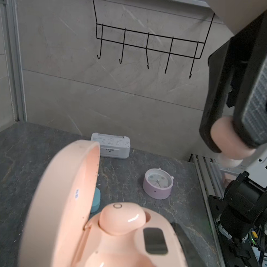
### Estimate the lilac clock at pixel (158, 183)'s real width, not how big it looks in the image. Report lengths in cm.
Best guess: 8.3 centimetres.

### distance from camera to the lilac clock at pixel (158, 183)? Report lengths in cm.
I'd estimate 52.5 centimetres.

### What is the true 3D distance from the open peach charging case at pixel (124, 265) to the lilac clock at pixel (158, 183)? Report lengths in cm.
47.6 centimetres

